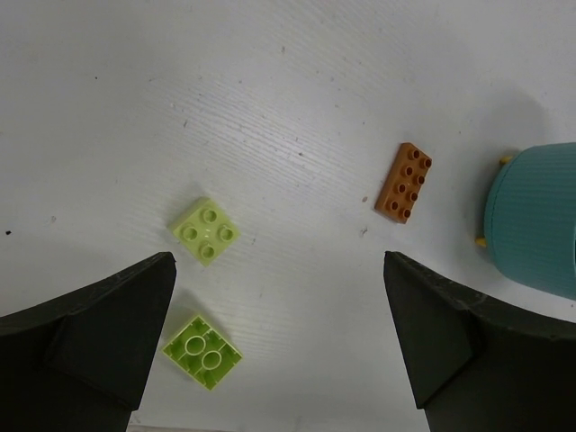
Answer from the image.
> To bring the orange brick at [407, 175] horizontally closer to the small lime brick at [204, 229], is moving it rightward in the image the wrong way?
yes
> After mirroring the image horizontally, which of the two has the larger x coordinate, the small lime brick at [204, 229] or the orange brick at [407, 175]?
the small lime brick
